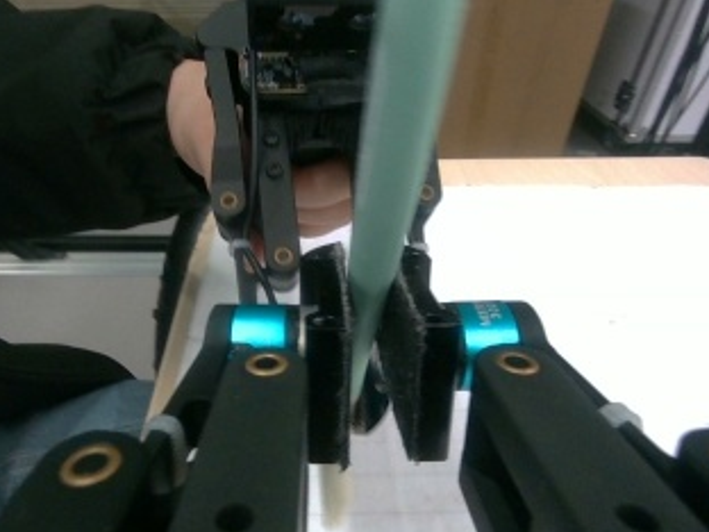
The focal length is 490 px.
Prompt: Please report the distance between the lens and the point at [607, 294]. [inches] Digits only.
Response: 15.1

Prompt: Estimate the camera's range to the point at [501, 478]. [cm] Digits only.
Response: 7.5

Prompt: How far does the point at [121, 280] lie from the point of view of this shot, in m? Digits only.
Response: 1.357

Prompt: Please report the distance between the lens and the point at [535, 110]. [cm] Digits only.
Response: 186.4

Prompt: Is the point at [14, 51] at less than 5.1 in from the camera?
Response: no

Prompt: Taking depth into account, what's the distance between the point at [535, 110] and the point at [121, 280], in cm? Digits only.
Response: 154.2

